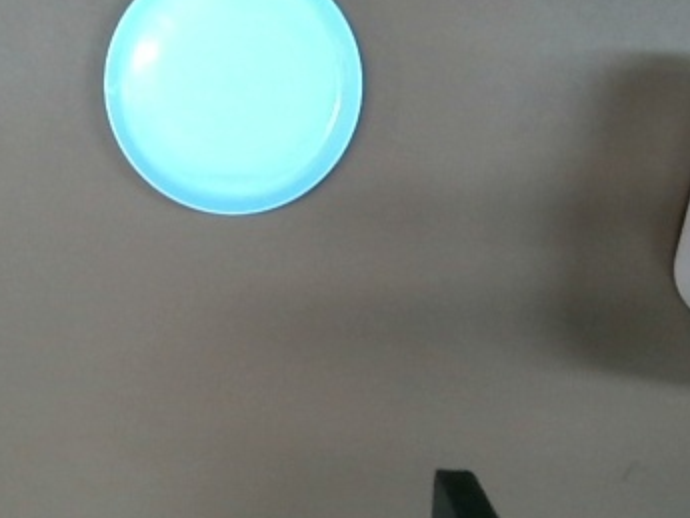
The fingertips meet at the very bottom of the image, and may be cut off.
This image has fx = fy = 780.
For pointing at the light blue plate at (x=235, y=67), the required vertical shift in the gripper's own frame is up.
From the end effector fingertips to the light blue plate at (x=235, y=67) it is 44.0 centimeters.
